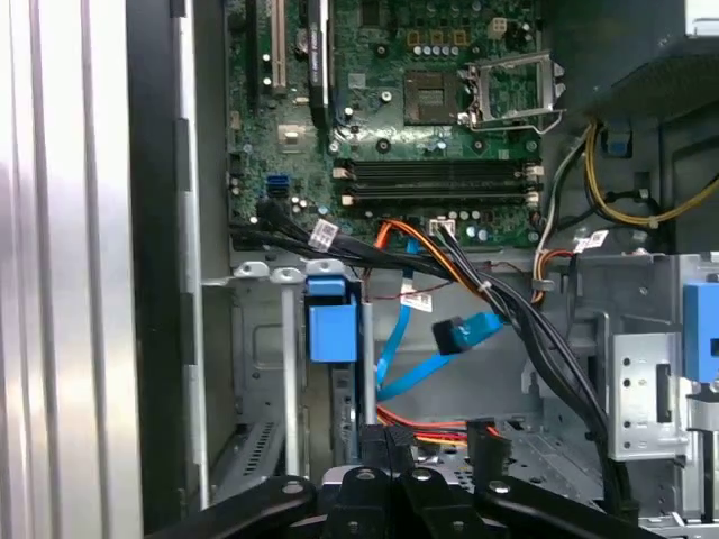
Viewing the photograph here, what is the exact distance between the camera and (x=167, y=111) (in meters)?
0.189

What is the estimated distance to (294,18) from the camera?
0.341 m

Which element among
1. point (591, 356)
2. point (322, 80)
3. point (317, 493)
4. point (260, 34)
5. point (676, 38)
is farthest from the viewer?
point (591, 356)

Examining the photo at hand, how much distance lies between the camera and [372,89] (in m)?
0.348

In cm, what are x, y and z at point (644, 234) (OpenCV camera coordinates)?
(23.1, -3.3, 35.5)

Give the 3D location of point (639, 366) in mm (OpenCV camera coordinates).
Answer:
(135, 44, 210)

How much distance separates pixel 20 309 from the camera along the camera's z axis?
359mm

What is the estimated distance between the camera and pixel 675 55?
232mm

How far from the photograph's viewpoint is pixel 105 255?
36.0 centimetres

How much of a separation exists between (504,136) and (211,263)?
24.3cm

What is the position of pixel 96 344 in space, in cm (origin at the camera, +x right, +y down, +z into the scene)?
(-21.4, 5.7, 36.2)

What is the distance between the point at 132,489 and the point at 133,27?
1.130 feet

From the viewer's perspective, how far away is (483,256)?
1.188 ft

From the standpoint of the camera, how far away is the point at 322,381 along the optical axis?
8.48 inches

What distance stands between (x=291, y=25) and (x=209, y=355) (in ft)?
0.832

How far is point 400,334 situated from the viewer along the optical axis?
0.298 m

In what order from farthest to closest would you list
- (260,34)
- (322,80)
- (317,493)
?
(260,34)
(322,80)
(317,493)

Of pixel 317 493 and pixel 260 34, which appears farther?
pixel 260 34

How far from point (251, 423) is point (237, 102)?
0.833 ft

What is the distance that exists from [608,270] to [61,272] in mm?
403

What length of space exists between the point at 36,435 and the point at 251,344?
191 millimetres

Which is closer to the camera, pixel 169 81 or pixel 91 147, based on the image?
pixel 169 81

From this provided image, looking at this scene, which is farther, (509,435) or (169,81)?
(509,435)
